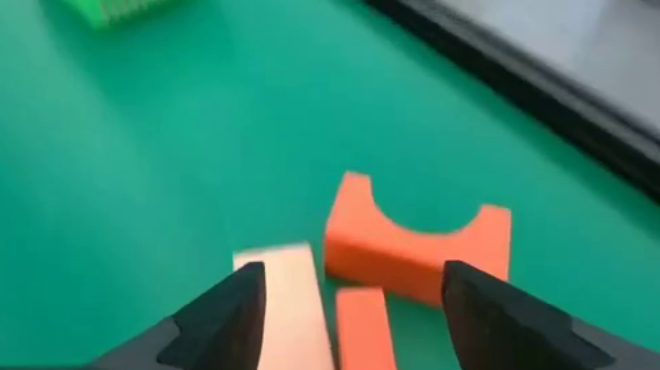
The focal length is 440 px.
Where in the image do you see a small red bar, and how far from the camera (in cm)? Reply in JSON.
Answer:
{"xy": [365, 350], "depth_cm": 12.9}

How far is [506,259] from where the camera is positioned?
14.9 centimetres

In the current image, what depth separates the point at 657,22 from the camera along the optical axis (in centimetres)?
167.7

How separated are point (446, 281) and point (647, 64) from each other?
1799 millimetres

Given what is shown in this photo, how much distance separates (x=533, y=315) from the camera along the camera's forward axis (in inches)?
2.96

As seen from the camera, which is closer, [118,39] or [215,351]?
[215,351]

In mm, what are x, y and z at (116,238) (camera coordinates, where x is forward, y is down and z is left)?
(180, 23, 91)

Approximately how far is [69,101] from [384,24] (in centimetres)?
19.3

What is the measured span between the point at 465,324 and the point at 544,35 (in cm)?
176.6

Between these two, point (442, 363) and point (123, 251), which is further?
point (123, 251)

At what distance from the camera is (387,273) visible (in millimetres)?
158

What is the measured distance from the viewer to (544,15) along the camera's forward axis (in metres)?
1.69

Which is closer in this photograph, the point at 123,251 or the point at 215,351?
the point at 215,351

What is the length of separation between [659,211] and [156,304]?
0.21 meters

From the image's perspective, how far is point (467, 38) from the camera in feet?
0.81

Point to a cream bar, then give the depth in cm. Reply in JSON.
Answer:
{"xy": [287, 336], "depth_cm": 14.1}

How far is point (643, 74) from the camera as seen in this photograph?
1.48 meters

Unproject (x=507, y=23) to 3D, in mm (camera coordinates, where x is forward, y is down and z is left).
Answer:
(1644, -589, -648)

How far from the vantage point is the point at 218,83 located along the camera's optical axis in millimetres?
246
